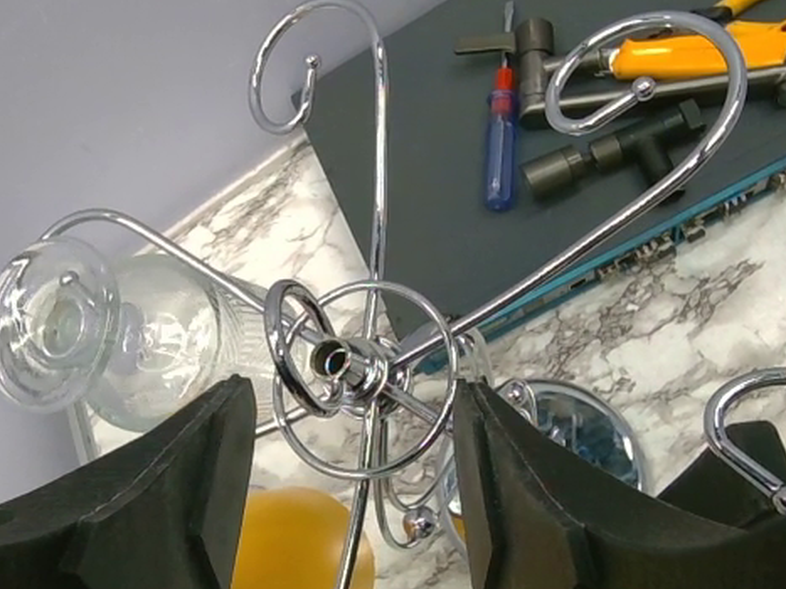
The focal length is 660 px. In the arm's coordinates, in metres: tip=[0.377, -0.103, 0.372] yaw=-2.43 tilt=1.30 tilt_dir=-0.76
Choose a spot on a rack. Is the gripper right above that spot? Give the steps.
Rack: at (345, 360)
Spot straight below the gripper: (390, 423)
Offset right in the image ≈ -0.005 m
Offset up in the image ≈ 0.011 m
Image right, in the arm's axes = (cos(yaw), sin(yaw)) = (cos(-2.43), sin(-2.43)) = (-0.757, -0.653)
Image up, in the arm's axes = (-sin(yaw), cos(yaw)) = (0.653, -0.757)
Move = offset right × image right + offset up × image up = -0.005 × (-0.757, -0.653) + 0.011 × (0.653, -0.757) = (0.011, -0.005) m
Target = tip + move = (0.377, -0.103) + (0.011, -0.005) = (0.388, -0.108) m
Length of the move = √(0.011² + (-0.005)²) = 0.012 m
Lined up (within 0.02 m)? 0.012 < 0.02, so yes
